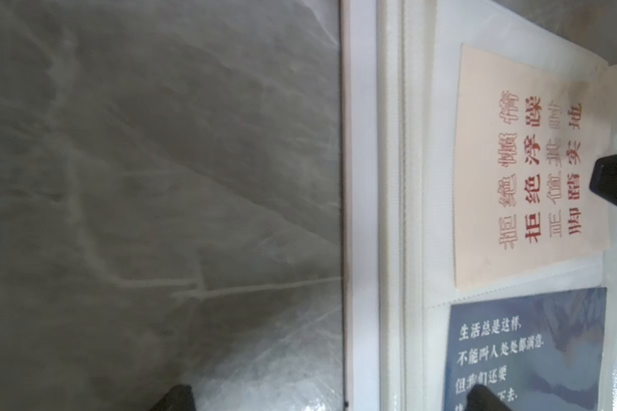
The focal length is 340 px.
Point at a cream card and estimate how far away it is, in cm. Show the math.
Location: (530, 215)
Opposite edges: (530, 270), (532, 67)
Apparent size = √((532 - 530)² + (270 - 67)²) = 203 px
Actual size ≈ 9.5 cm
Depth = focal length · actual size / apparent size = 340 · 9.5 / 203 = 15.9 cm
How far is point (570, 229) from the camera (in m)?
0.18
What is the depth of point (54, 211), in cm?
8.1
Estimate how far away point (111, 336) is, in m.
0.09
